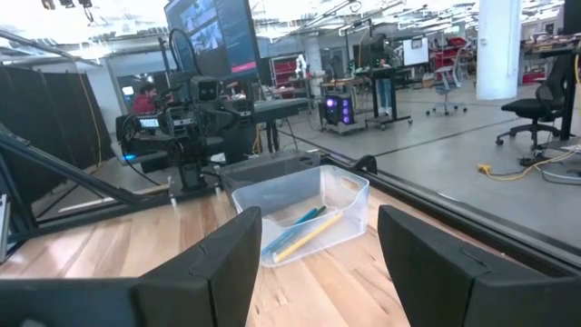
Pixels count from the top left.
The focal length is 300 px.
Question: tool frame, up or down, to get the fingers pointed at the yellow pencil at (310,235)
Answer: Down

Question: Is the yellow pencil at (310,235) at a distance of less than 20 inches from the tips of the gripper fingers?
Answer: Yes

